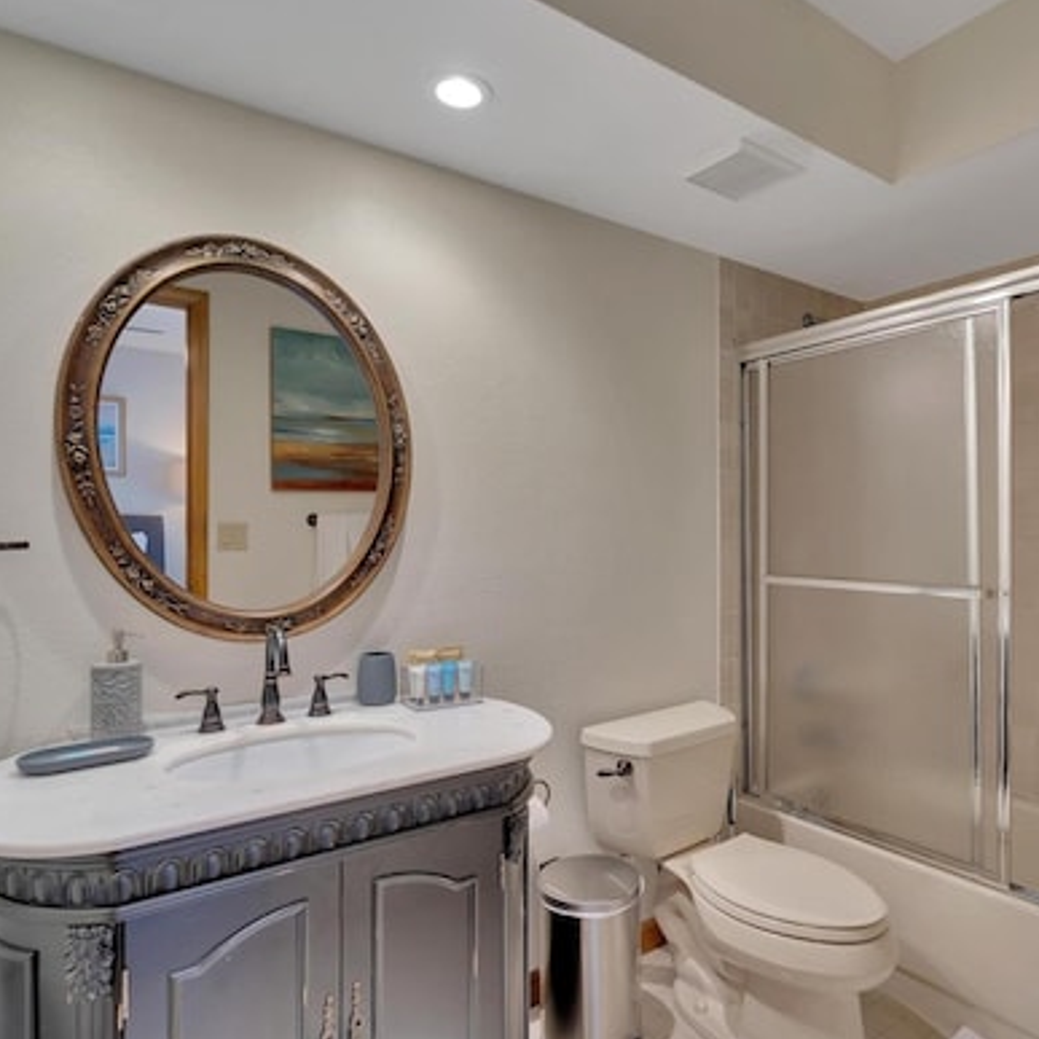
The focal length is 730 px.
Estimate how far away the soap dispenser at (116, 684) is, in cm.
135.3
